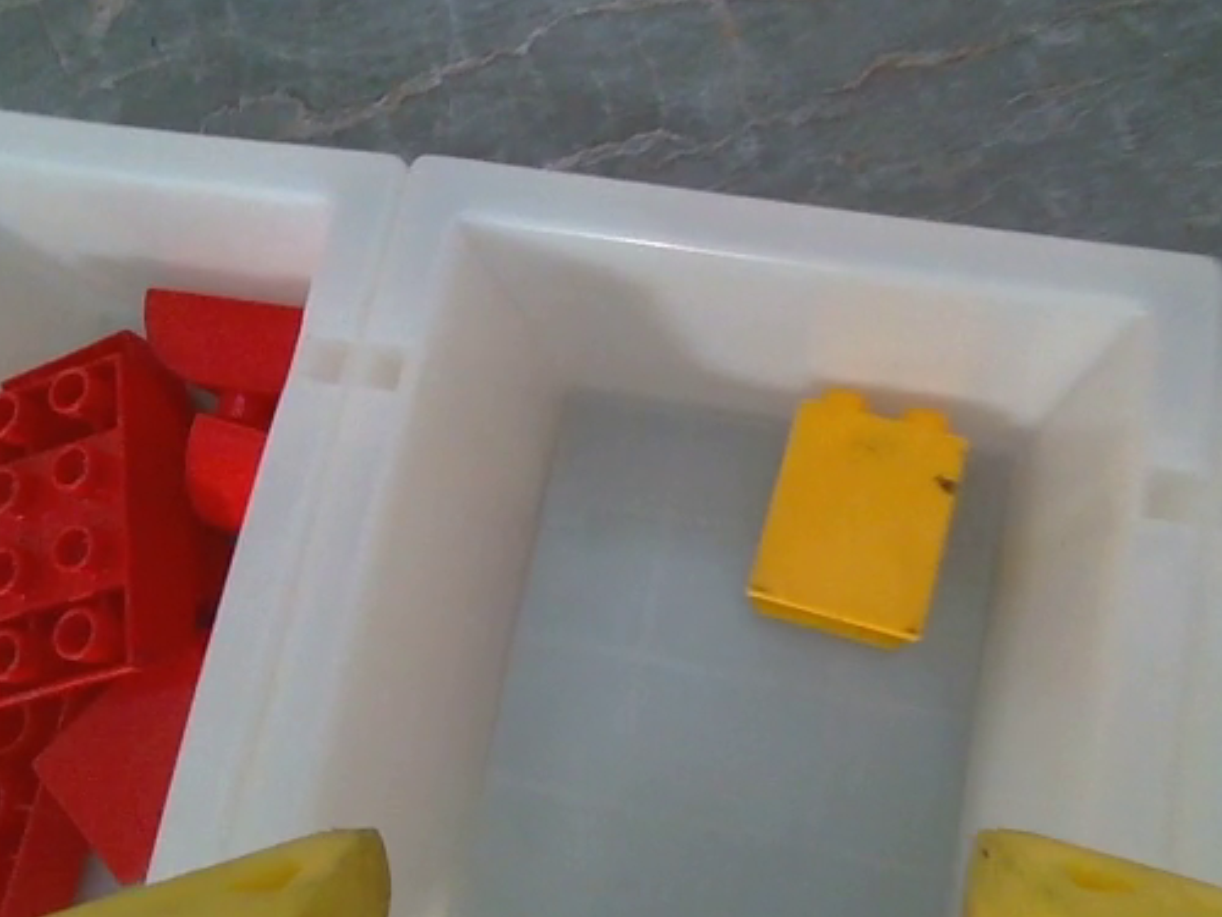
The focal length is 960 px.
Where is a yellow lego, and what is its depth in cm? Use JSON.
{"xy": [856, 524], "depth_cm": 17.3}
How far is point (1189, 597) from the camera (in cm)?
12.2
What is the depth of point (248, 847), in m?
0.13
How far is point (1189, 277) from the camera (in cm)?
13.0
